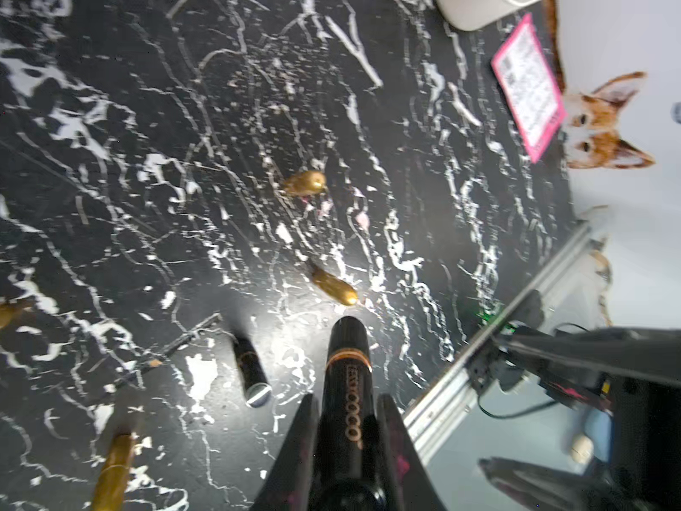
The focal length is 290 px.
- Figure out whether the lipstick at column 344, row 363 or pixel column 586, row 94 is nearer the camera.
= lipstick at column 344, row 363
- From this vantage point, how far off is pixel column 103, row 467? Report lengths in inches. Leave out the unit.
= 8.9
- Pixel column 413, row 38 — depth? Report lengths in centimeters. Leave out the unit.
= 31.9
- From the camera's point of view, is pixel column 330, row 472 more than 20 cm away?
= no
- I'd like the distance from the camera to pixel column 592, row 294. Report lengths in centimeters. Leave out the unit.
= 59.3
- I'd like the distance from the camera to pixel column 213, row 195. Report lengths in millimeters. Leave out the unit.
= 255
